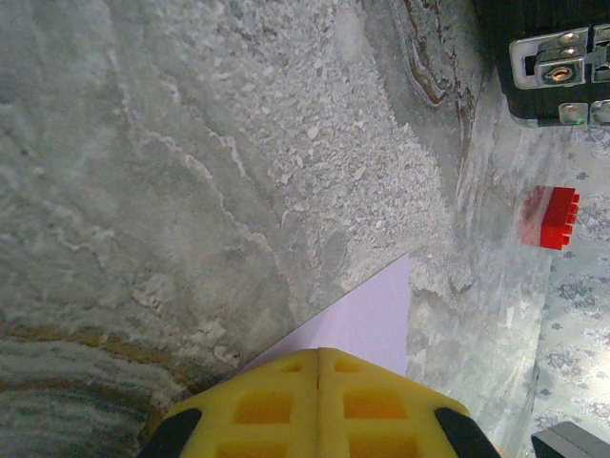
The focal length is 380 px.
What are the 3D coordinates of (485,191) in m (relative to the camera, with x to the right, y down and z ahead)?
(0.096, -0.021, 0.204)

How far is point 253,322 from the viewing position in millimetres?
81

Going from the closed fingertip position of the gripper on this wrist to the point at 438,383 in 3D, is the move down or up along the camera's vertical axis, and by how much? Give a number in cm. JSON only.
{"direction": "down", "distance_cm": 4.4}

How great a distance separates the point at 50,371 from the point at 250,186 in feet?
0.144

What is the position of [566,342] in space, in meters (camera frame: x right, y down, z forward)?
(0.393, 0.172, 0.566)

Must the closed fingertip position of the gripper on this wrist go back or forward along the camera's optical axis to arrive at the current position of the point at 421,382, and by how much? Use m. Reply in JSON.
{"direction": "forward", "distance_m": 0.079}

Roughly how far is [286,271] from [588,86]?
143 millimetres

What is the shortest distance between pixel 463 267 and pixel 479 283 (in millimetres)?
41

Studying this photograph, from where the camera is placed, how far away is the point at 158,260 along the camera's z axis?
0.203 feet

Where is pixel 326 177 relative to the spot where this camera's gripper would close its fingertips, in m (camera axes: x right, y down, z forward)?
(0.003, -0.048, 0.000)

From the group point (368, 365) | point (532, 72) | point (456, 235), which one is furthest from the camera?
point (456, 235)

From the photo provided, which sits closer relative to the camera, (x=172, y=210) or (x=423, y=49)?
(x=172, y=210)

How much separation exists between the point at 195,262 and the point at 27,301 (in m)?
0.026

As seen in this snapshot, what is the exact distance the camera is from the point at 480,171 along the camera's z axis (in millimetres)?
191

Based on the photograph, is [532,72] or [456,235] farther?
[456,235]

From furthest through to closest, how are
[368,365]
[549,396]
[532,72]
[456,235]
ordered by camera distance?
[549,396]
[456,235]
[532,72]
[368,365]

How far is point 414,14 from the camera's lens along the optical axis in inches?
4.50

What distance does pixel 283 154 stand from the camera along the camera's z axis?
80 millimetres

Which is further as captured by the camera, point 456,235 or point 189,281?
point 456,235

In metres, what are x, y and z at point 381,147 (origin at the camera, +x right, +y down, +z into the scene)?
(0.021, -0.024, 0.112)

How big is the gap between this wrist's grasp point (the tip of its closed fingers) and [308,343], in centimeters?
0.8

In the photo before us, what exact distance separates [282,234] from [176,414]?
1.60 inches

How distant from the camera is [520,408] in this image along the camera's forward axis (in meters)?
0.492

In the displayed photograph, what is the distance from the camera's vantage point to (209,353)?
73mm

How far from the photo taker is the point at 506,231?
0.259m

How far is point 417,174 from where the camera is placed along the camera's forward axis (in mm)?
133

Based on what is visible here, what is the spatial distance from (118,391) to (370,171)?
81mm
